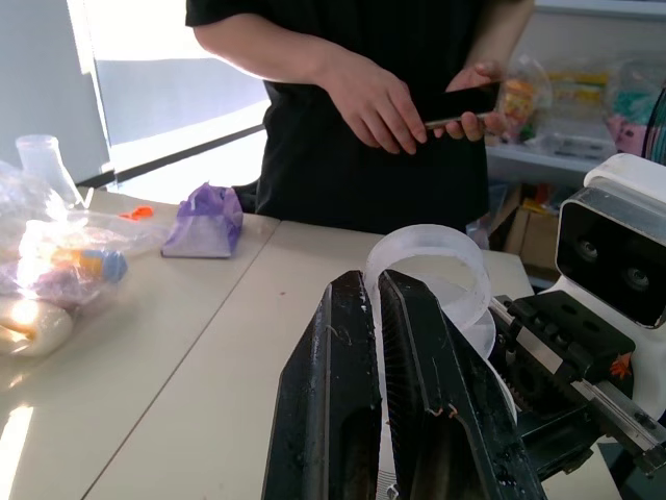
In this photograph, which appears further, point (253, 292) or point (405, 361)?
point (253, 292)

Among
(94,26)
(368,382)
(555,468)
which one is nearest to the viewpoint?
(368,382)

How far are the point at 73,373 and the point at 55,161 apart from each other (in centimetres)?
32.4

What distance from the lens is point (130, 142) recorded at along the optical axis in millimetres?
1031

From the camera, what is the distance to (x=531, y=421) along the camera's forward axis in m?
0.147

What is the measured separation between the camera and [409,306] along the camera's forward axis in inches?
3.02

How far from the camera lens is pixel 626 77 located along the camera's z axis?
125.8 centimetres

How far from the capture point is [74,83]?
0.858 metres

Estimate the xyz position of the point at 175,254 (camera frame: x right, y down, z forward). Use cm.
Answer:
(-21.1, 0.5, 55.7)

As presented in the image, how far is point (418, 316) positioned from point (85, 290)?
1.405 feet

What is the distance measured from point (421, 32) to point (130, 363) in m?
0.539

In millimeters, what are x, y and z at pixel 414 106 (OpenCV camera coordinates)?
(96, -167, 474)

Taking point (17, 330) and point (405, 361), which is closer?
point (405, 361)

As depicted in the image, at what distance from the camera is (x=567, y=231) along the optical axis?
0.151 m

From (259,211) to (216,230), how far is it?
16.5 cm

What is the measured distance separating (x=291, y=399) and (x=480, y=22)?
0.667m

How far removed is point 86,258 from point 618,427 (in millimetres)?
463

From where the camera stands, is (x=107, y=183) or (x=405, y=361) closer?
(x=405, y=361)

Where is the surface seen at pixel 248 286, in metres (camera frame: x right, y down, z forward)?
(-0.105, 0.045, 0.520)

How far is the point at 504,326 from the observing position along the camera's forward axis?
16.9 centimetres

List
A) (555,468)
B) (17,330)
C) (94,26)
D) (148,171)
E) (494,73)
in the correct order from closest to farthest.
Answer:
(555,468) → (17,330) → (494,73) → (94,26) → (148,171)

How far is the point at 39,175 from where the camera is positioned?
21.17 inches

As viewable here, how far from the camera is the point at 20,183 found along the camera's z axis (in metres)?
0.514
